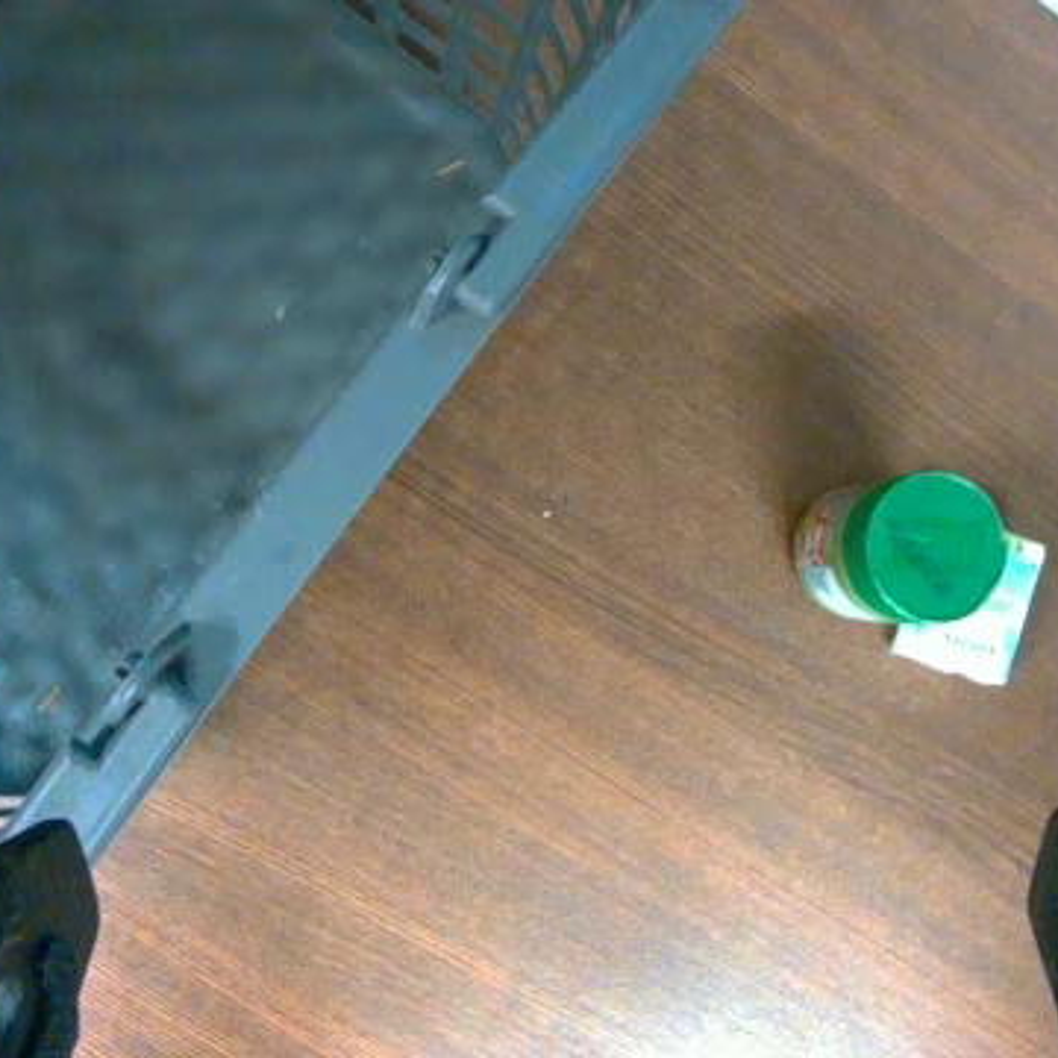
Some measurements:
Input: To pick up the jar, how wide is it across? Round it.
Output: Around 6 cm
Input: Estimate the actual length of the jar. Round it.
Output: Around 9 cm
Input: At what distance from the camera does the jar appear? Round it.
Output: Around 41 cm
